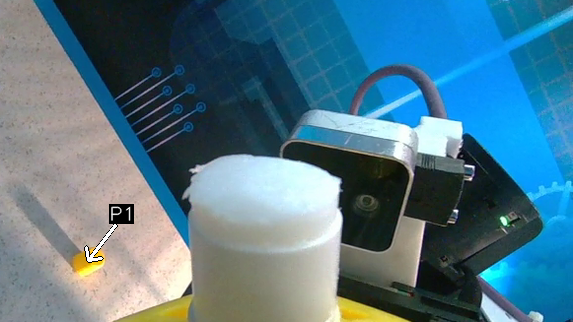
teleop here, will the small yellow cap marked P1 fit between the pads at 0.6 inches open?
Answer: No.
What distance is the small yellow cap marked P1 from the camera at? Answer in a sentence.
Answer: I'd say 16.9 inches.
